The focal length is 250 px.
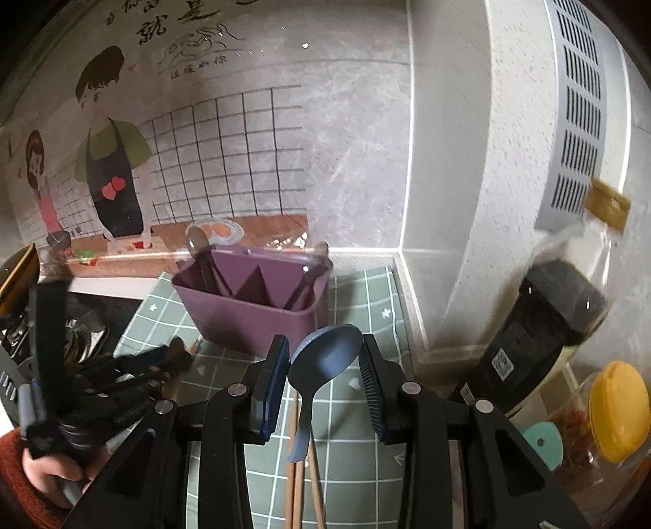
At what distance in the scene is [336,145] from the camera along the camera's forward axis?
0.30 m

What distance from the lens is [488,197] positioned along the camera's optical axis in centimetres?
14.0

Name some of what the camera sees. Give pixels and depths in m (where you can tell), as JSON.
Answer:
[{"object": "green checked mat", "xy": [354, 427], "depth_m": 0.231}, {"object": "dark sauce bottle", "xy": [541, 326]}, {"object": "blue spoon", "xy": [324, 362], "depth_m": 0.113}, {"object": "yellow-lidded jar", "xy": [610, 415]}]

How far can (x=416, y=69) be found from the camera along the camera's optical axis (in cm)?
21.6

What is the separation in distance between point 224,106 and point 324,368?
1.144 feet

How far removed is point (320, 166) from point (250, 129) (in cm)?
11.4

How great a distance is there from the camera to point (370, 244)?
39.6cm

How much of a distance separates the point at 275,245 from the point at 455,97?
0.34m

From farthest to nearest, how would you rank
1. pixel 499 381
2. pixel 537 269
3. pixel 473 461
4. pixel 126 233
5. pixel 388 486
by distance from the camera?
pixel 126 233 > pixel 388 486 > pixel 499 381 > pixel 537 269 > pixel 473 461

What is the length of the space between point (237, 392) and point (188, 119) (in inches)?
14.95

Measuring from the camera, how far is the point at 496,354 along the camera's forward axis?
155 mm

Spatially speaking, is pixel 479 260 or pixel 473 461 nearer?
pixel 473 461

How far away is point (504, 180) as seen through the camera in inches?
5.08

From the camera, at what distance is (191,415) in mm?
64

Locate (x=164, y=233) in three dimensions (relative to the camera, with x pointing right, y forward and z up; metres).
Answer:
(-0.304, 0.403, 0.081)

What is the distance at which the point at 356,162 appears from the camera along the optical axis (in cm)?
31.7

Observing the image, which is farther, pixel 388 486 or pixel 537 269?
pixel 388 486

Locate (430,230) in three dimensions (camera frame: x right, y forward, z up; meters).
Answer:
(0.117, 0.255, 0.051)
